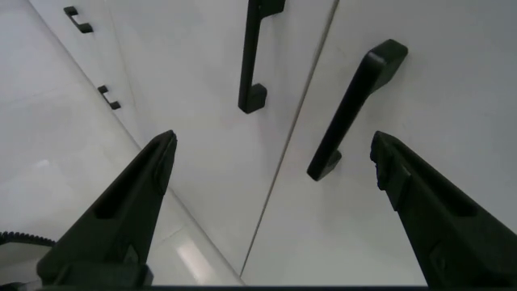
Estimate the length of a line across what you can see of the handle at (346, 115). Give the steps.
Real size ≈ 8.9 cm
Endpoints: (309, 174), (394, 41)
Apparent size = √((394 - 309)² + (174 - 41)²) = 158 px
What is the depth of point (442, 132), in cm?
11.9
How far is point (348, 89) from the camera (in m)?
0.121
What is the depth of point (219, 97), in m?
0.278
